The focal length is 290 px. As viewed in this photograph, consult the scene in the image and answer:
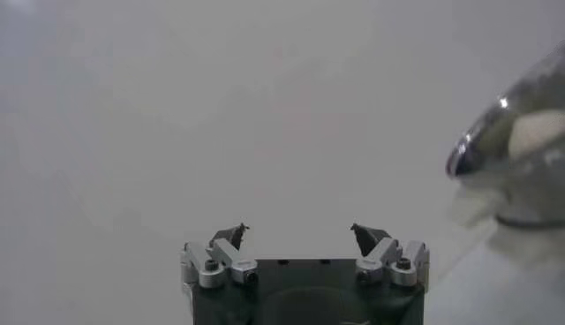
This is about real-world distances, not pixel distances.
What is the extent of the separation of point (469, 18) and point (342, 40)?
284 mm

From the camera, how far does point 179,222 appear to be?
2.238ft

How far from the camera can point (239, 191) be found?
2.207ft

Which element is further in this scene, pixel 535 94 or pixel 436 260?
pixel 436 260

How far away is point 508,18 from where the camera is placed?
633mm

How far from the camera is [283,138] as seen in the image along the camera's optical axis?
66.9 centimetres

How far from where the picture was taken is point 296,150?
66.6 cm

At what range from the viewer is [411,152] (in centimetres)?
64.2

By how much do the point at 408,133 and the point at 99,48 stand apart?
0.76 m

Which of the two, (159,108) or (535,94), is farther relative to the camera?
(159,108)

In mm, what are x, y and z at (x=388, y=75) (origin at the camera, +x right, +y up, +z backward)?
(237, 199, -654)

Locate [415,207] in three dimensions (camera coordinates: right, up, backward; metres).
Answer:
(0.289, -0.097, -0.636)

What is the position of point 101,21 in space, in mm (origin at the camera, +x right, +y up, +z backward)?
(-447, 347, -702)

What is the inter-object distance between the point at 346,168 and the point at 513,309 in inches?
14.41

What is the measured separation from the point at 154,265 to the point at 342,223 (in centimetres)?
45.3

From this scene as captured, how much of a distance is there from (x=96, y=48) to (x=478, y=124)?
2.707 feet

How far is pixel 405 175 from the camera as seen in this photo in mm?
641

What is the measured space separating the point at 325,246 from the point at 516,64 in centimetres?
57.9

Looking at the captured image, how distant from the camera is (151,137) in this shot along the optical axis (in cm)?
69.0

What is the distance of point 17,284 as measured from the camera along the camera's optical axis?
2.335ft

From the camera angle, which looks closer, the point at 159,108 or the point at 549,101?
the point at 549,101
